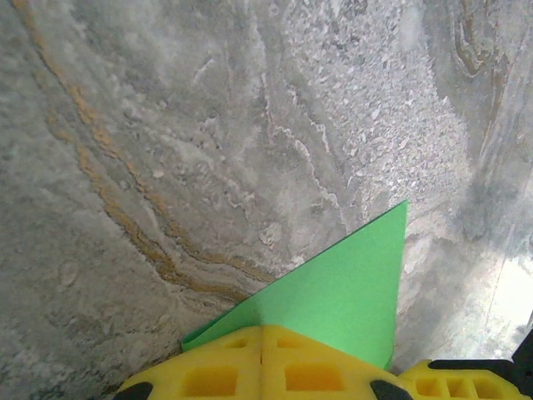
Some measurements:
Is the green paper sheet @ (336,300) rightward of where the gripper currently is? Answer yes or no.
Yes.
Distance of the green paper sheet @ (336,300) from the lens? Roughly is fine. Use a full sentence.
The green paper sheet @ (336,300) has a depth from the camera of 12 centimeters.
